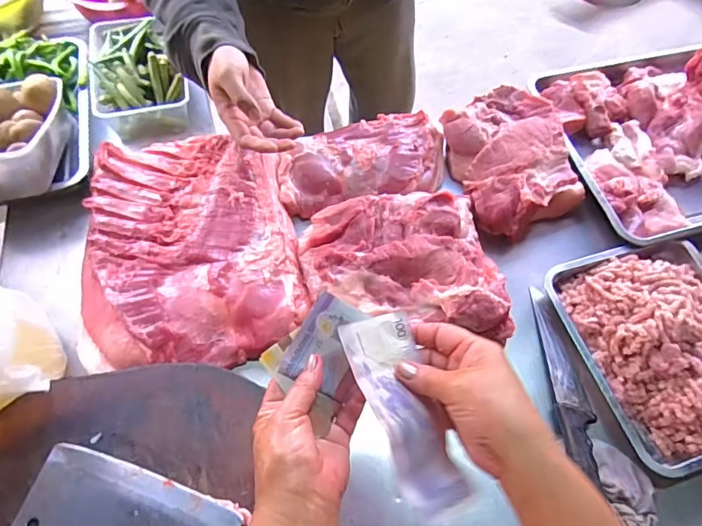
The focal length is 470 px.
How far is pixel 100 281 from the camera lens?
2.167 ft

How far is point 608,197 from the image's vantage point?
0.773m

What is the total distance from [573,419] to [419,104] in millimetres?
1765

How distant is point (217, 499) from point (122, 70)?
71.7 centimetres

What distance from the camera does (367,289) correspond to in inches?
26.28

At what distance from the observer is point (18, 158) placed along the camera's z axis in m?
0.674

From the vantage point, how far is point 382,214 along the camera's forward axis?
72.2cm

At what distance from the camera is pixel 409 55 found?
117.6 cm

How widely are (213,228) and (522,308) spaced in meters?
0.488

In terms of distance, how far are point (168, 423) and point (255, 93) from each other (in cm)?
41.9

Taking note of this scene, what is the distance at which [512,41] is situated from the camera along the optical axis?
203.4 centimetres

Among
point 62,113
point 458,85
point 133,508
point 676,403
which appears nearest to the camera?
point 133,508

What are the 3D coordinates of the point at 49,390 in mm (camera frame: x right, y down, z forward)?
(-343, 145, 536)

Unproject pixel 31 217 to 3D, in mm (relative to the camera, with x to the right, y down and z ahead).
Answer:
(-506, -72, 745)

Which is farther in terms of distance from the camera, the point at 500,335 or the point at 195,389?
the point at 500,335

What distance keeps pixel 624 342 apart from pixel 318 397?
1.536 ft

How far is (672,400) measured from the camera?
617 millimetres

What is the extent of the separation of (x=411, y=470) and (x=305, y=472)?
0.076m

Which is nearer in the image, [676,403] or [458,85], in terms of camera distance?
[676,403]

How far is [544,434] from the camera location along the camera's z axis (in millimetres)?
310

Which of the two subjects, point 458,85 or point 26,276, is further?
point 458,85

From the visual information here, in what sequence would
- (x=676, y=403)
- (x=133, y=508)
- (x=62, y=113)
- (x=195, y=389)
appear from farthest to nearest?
1. (x=62, y=113)
2. (x=676, y=403)
3. (x=195, y=389)
4. (x=133, y=508)

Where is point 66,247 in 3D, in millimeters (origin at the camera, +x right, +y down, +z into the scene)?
(-443, -24, 734)
